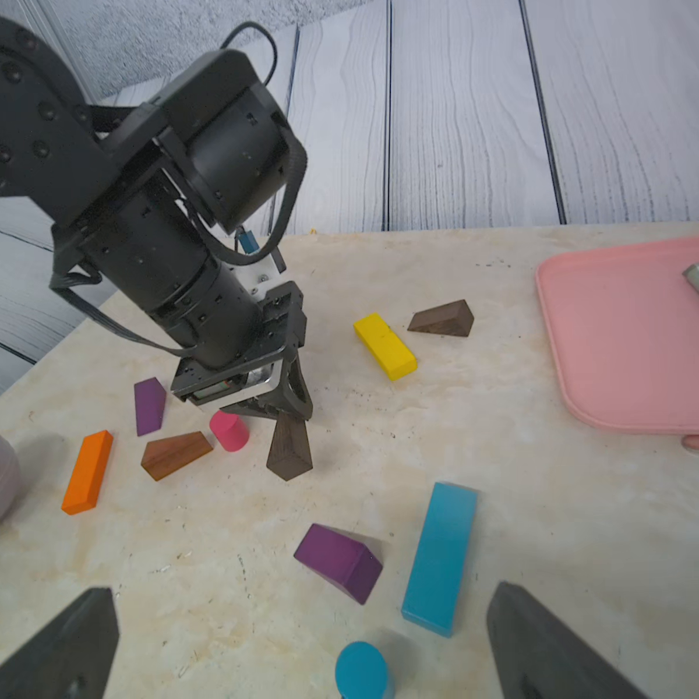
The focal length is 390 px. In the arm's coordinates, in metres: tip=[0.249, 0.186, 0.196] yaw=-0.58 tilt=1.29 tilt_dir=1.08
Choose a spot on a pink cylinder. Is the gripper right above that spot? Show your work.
Pink cylinder: pixel (230, 431)
Going straight down, the gripper lands: below the image
Error right in the image ≈ -0.126 m
Error up in the image ≈ 0.200 m
Image right, in the arm's axes = (cos(yaw), sin(yaw)) = (cos(-0.58), sin(-0.58)) = (0.836, -0.548)
Image up, in the arm's axes = (-sin(yaw), cos(yaw)) = (0.548, 0.836)
Move = error right × image right + error up × image up = -0.126 × (0.836, -0.548) + 0.200 × (0.548, 0.836) = (0.004, 0.236) m
Goal = tip + move = (0.249, 0.186) + (0.004, 0.236) = (0.253, 0.422) m
Length of the move = √(0.004² + 0.236²) = 0.236 m
Lined up (within 0.02 m)? 0.236 ≥ 0.02, so no
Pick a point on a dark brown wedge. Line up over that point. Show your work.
Dark brown wedge: pixel (288, 451)
Going straight down, the gripper lands: below the image
Error right in the image ≈ -0.059 m
Error up in the image ≈ 0.148 m
Image right, in the arm's axes = (cos(yaw), sin(yaw)) = (cos(-0.58), sin(-0.58)) = (0.836, -0.548)
Image up, in the arm's axes = (-sin(yaw), cos(yaw)) = (0.548, 0.836)
Move = error right × image right + error up × image up = -0.059 × (0.836, -0.548) + 0.148 × (0.548, 0.836) = (0.032, 0.156) m
Goal = tip + move = (0.249, 0.186) + (0.032, 0.156) = (0.281, 0.342) m
Length of the move = √(0.032² + 0.156²) = 0.159 m
Lined up before moving (within 0.02 m)? 0.159 ≥ 0.02, so no
